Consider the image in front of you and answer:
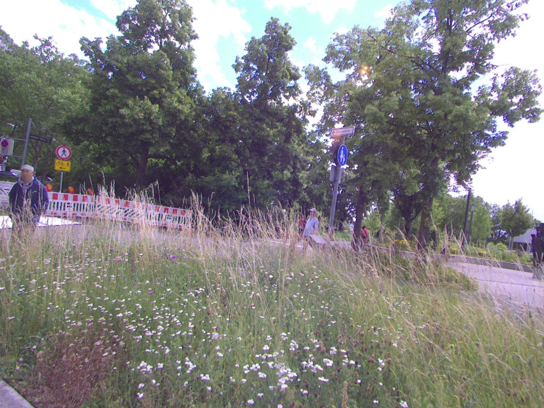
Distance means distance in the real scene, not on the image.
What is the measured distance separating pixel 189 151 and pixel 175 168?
4894mm

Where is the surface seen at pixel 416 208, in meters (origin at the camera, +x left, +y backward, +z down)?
(-11.90, -27.13, 0.36)

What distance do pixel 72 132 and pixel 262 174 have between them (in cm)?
928

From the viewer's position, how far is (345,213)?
4995cm

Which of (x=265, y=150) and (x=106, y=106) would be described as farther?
(x=265, y=150)

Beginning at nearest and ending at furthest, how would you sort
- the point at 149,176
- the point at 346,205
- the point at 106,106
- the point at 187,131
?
the point at 106,106
the point at 187,131
the point at 149,176
the point at 346,205

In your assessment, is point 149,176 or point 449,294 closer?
point 449,294

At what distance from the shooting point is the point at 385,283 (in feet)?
20.9

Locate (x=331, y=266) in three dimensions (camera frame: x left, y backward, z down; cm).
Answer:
(-94, -526, 96)

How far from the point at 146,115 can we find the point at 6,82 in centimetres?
2480

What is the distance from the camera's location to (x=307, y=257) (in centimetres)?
550

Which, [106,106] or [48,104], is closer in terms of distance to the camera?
[106,106]

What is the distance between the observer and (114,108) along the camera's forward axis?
52.6 feet

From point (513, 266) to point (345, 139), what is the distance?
25512mm

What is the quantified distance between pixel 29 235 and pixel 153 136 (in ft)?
40.2

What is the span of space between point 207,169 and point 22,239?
13240 mm

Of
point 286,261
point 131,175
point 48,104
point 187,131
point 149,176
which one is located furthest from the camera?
point 48,104

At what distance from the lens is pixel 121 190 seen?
63.5 ft

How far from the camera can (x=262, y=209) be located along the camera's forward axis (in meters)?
18.5

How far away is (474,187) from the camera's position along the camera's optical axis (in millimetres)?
24693

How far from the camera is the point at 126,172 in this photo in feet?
69.8

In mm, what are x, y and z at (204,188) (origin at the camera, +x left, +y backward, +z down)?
(3386, -17236, -744)

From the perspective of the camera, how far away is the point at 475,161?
501 inches
